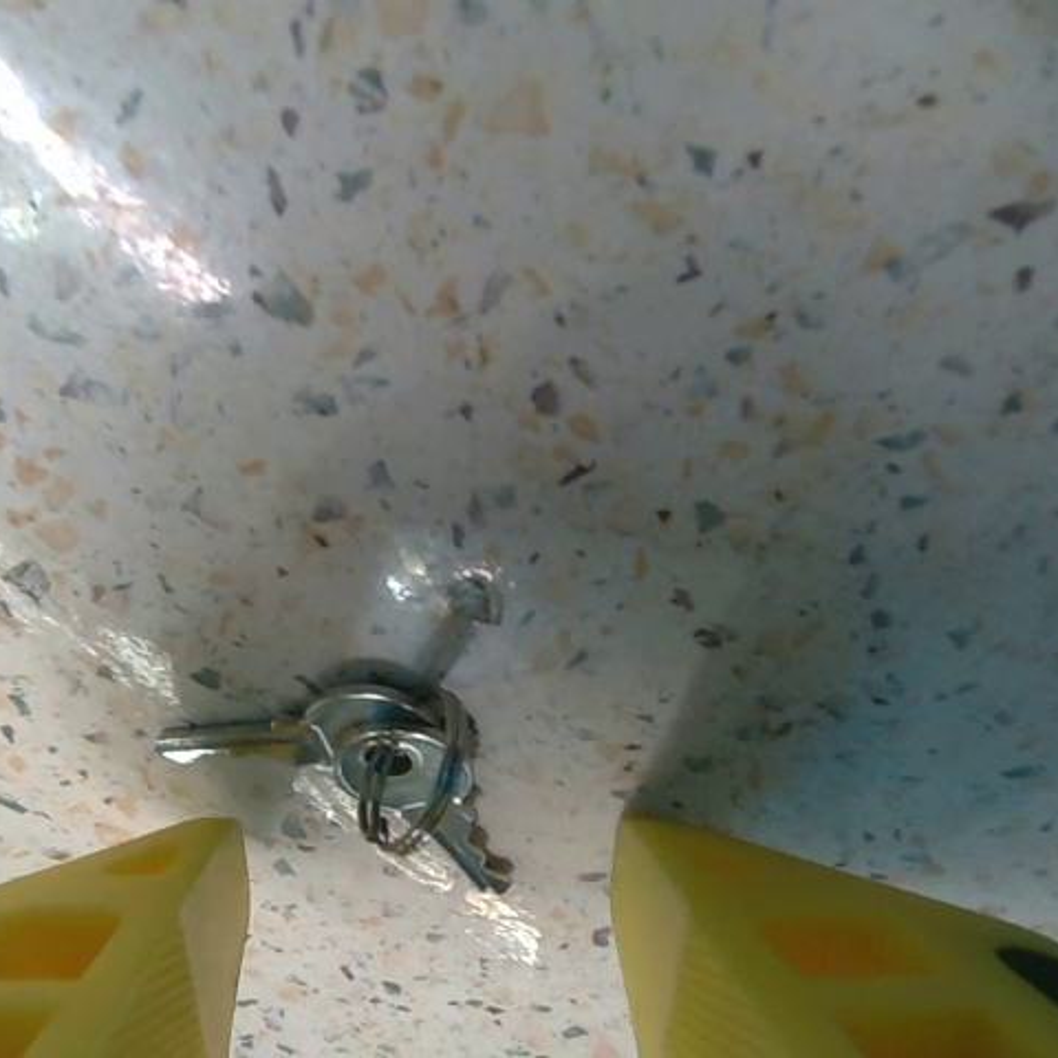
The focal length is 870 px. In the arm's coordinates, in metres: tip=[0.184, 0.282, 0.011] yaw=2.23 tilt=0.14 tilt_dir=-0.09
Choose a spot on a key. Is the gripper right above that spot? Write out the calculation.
Key: at (236, 741)
Where the gripper would land: (429, 848)
Offset right in the image ≈ -0.019 m
Offset up in the image ≈ 0.015 m
Image right, in the arm's axes = (cos(yaw), sin(yaw)) = (cos(2.23), sin(2.23)) = (-0.612, 0.790)
Image up, in the arm's axes = (-sin(yaw), cos(yaw)) = (-0.790, -0.612)
Move = offset right · image right + offset up · image up = -0.019 · (-0.612, 0.790) + 0.015 · (-0.790, -0.612) = (0.000, -0.024) m
New position = tip + move = (0.184, 0.282) + (0.000, -0.024) = (0.184, 0.258) m
Distance to move = √(0.000² + (-0.024)²) = 0.024 m
Lined up (within 0.02 m)? 0.024 ≥ 0.02, so no
